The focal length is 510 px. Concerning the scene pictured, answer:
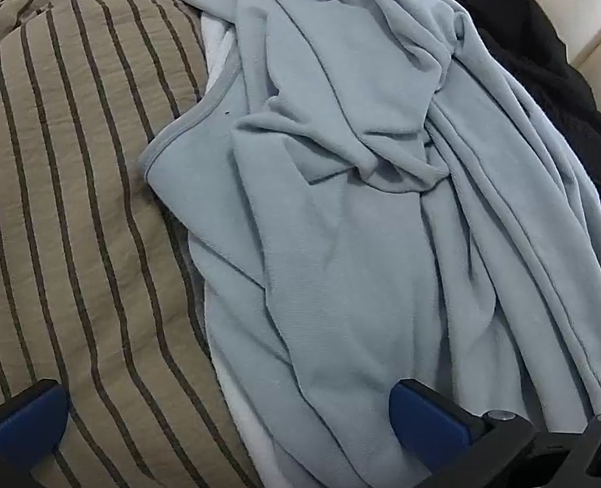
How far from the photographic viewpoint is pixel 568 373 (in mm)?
140

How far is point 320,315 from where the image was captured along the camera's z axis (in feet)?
0.422

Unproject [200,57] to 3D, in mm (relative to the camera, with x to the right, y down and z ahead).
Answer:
(-36, -71, 179)

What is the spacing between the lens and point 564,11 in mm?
497

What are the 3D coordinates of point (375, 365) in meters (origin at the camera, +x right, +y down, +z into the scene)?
(0.020, 0.031, 0.129)

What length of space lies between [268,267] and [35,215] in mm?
71

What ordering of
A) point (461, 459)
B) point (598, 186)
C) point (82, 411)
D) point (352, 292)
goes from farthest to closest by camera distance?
point (598, 186) > point (352, 292) > point (82, 411) > point (461, 459)

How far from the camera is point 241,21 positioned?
0.182m

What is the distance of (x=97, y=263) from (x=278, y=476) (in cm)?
7.7

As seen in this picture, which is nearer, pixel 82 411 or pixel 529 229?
pixel 82 411

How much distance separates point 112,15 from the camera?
0.174 m

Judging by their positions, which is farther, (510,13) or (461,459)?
(510,13)

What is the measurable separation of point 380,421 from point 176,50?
145 millimetres

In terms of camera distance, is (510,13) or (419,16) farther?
(510,13)

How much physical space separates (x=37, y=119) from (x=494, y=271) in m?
0.155

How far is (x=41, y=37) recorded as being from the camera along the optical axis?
16.1cm

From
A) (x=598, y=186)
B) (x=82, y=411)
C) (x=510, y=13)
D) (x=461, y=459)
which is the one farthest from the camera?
(x=510, y=13)

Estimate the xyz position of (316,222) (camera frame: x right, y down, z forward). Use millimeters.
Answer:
(4, -6, 138)

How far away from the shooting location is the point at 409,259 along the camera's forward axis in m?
0.145

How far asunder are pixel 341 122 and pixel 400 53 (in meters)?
0.045

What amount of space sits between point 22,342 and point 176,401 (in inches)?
1.74

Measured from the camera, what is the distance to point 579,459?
7.4 centimetres

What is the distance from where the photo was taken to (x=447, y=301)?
145 mm
